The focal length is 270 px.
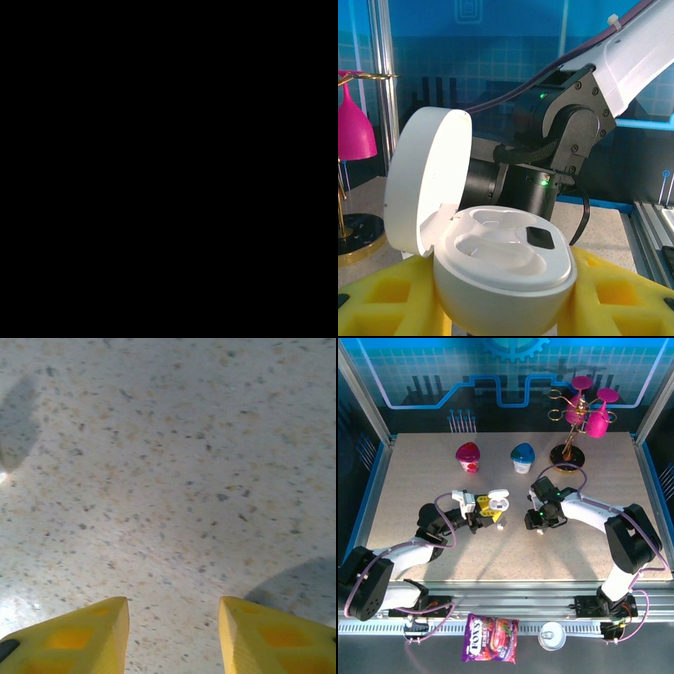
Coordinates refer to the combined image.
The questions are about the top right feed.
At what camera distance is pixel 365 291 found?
6.6 cm

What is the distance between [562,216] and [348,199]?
533 millimetres

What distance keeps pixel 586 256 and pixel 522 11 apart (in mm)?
711

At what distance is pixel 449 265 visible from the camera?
72 mm

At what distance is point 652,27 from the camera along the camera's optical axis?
23.1cm

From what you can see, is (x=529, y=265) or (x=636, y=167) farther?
(x=636, y=167)

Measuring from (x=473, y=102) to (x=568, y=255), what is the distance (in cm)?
72.3

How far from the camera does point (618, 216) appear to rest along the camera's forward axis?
0.649 m

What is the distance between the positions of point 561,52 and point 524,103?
1.608ft

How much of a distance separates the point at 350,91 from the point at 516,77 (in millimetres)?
435

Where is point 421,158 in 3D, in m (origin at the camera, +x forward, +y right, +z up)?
(0.073, -0.023, 0.003)

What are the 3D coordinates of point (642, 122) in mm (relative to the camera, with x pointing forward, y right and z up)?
(670, 333, 112)

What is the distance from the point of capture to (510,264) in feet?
0.240

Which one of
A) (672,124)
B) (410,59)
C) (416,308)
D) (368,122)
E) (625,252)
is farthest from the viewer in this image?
(410,59)

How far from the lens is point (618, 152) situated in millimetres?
703

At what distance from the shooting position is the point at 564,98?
0.708ft

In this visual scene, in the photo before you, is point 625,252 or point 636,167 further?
point 636,167

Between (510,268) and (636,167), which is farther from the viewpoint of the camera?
(636,167)

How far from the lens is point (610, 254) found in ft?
1.658

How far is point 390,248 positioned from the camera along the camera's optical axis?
0.495 metres

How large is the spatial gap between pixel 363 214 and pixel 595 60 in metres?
0.546

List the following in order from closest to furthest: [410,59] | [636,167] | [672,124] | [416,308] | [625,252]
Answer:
[416,308] → [625,252] → [672,124] → [636,167] → [410,59]

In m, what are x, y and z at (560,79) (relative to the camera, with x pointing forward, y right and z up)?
(0.247, 0.049, 0.080)
